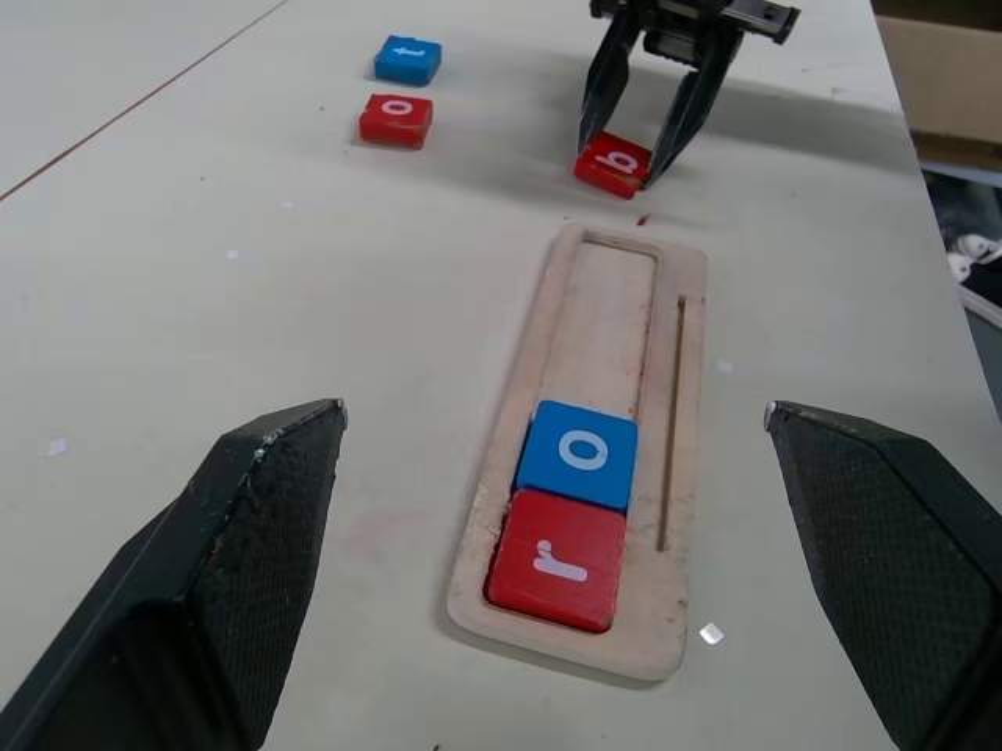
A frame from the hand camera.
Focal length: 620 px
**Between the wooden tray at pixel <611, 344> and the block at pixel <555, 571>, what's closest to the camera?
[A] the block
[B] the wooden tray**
[A]

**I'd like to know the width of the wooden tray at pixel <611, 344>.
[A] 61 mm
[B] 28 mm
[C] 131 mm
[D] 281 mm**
[A]

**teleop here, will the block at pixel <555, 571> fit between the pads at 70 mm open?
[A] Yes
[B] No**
[A]

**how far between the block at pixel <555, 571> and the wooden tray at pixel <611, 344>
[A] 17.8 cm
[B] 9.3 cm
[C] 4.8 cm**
[B]

